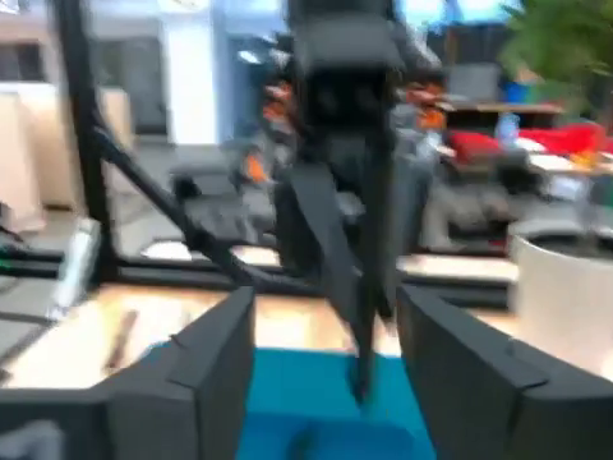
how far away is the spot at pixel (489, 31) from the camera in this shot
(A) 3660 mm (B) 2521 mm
A
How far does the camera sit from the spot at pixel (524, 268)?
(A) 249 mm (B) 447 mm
B
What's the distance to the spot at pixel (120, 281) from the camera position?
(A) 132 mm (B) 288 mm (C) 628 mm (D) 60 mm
C
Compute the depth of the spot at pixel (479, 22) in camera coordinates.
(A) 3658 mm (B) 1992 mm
A
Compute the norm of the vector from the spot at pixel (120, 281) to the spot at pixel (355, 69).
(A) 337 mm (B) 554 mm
B
